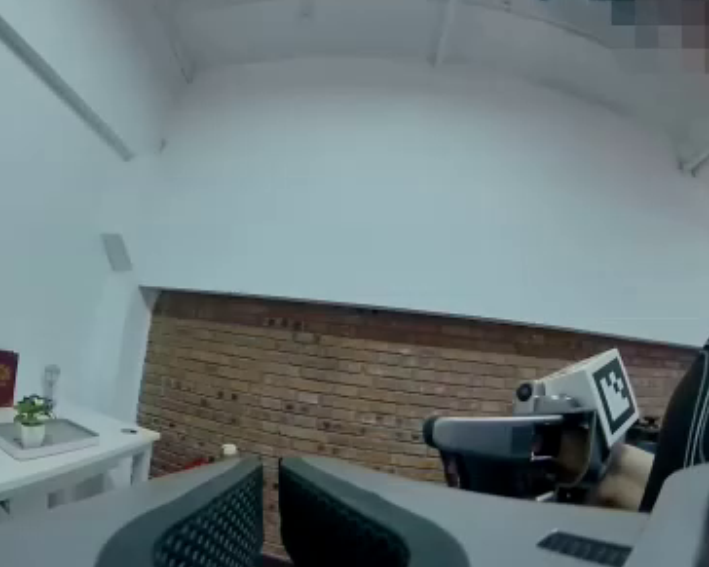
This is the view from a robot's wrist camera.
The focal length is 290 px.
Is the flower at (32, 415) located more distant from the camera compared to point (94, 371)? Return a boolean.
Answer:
false
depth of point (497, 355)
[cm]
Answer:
Estimated at 140.9cm.
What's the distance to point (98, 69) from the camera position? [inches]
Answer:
Roughly 34.8in from the viewpoint.
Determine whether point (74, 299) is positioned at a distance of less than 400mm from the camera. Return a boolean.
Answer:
false
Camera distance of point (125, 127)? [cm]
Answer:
114.4cm.
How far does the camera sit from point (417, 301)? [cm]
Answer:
It's about 129.8cm away.
